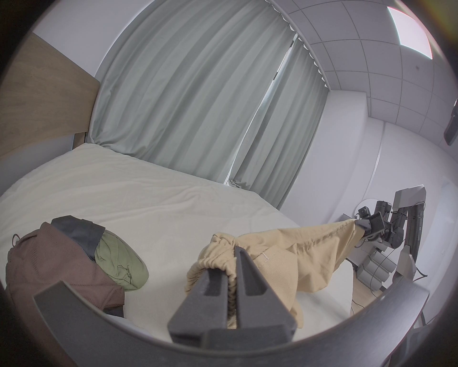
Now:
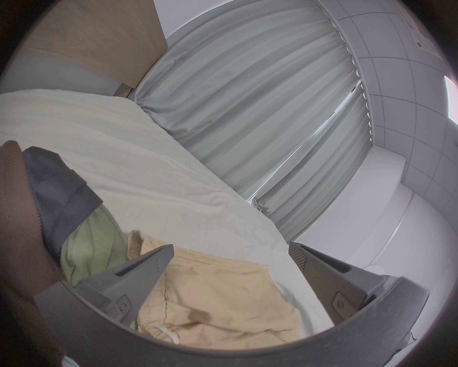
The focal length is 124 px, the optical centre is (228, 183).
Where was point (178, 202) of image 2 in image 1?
[153, 209]
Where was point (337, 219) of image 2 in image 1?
[316, 169]
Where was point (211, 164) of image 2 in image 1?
[179, 166]
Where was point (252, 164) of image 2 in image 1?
[215, 151]
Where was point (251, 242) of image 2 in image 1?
[226, 218]
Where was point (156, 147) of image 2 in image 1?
[125, 175]
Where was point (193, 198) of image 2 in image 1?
[164, 202]
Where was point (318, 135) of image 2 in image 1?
[267, 101]
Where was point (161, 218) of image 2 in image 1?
[143, 224]
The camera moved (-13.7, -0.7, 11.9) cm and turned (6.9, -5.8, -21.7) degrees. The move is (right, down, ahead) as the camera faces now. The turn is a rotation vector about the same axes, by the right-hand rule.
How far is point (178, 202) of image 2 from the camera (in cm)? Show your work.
Match in image 1: (153, 209)
Lens distortion: too large to triangulate
Estimated depth ≈ 34.2 cm
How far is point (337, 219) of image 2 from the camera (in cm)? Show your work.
Match in image 1: (316, 169)
Lens distortion: too large to triangulate
Estimated depth ≈ 160.0 cm
